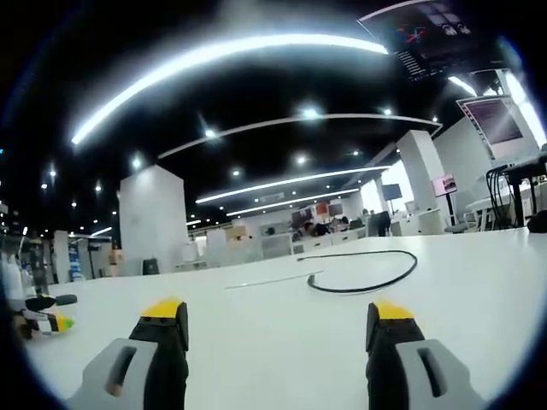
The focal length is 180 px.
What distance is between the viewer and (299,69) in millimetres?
1785

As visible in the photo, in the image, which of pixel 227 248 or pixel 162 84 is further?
pixel 162 84

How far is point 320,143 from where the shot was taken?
12.514 feet

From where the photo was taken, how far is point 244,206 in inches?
211.08

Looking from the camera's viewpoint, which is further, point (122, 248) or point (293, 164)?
point (293, 164)

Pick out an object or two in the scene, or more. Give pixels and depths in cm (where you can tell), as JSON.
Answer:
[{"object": "thin black data cable", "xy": [373, 288]}, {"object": "wide white worktop", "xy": [256, 342], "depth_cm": 17.9}]

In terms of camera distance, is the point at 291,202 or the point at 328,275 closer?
the point at 328,275

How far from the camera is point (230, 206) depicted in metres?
5.34

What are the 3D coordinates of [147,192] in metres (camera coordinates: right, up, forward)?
(-2.151, 0.411, 2.453)

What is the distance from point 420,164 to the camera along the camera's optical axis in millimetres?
2823

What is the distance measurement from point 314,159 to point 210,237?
3327mm

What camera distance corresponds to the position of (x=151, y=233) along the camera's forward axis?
2.37 meters

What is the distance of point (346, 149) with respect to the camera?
4144mm

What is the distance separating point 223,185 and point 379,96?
14.848ft

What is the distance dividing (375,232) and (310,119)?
1954mm

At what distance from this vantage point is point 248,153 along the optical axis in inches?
148.90

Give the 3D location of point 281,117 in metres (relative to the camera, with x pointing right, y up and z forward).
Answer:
(0.091, 1.705, 2.762)

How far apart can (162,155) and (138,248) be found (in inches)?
64.68
